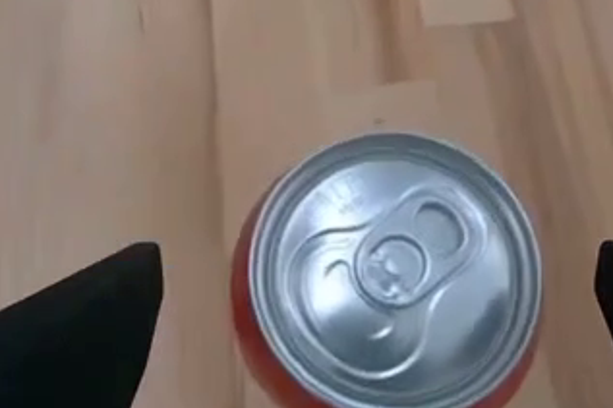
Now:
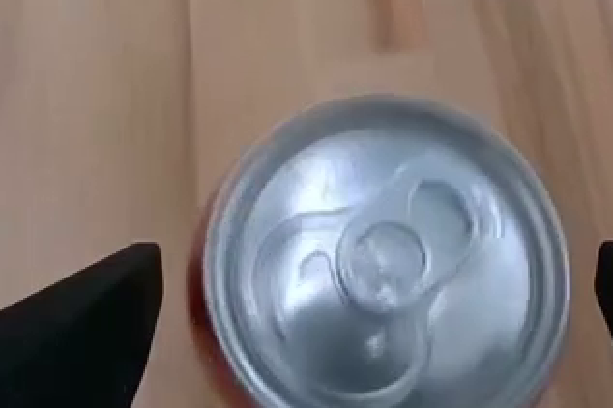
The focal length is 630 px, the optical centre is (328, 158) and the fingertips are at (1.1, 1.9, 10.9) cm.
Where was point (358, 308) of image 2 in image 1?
[372, 304]
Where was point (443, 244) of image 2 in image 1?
[441, 252]
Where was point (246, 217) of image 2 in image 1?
[281, 235]
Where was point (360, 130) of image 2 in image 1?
[373, 162]
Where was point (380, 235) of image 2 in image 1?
[389, 246]
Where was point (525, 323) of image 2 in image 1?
[506, 314]
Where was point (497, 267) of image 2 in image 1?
[484, 269]
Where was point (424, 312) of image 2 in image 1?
[425, 306]
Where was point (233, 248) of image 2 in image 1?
[270, 259]
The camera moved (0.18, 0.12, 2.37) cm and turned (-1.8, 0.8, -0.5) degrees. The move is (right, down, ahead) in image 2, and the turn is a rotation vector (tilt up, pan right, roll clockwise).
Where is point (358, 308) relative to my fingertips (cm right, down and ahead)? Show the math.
Match in image 1: (372, 304)
Lens distortion: small
With the camera's turn undone = (372, 304) rotated by (1.8, -0.8, 0.5) degrees = (362, 284)
Shift in y = 284 − 308 = -24 px
Pixels from centre = 284 − 158 = 126 px
Depth = (focal length × move down − pixels from centre × move ahead) / shift = (630 × 0.12 − 126 × 2.37) / (-24) = (75.6 − 298.62) / (-24) = -223.02 / (-24) = 9.3 cm
Right of the camera = (x − centre x) × depth / focal length = (358 − 328) × 9.3 / 630 = 0.4 cm
Down from the camera = (y − centre y) × depth / focal length = (308 − 158) × 9.3 / 630 = 2.2 cm
Offset = (right, down, depth) − fingertips = (0.4, 2.2, 9.3) − (1.1, 1.9, 10.9) = (-0.7, 0.3, -1.6) cm
Between the fingers? yes
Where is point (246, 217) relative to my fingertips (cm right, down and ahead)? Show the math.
Match in image 1: (281, 235)
Lens distortion: small
With the camera's turn undone = (281, 235) rotated by (1.8, -0.8, 0.5) degrees = (272, 215)
Shift in x = 272 − 246 = 26 px
Pixels from centre = 272 − 328 = -56 px
Depth = (focal length × move right − pixels from centre × move ahead) / shift = (630 × 0.18 − (-56) × 2.37) / 26 = (113.4 − (-132.72)) / 26 = 246.12 / 26 = 9.5 cm
Right of the camera = (x − centre x) × depth / focal length = (246 − 328) × 9.5 / 630 = -1.2 cm
Down from the camera = (y − centre y) × depth / focal length = (217 − 158) × 9.5 / 630 = 0.9 cm
Offset = (right, down, depth) − fingertips = (-1.2, 0.9, 9.5) − (1.1, 1.9, 10.9) = (-2.3, -1.0, -1.4) cm
Between the fingers? maybe
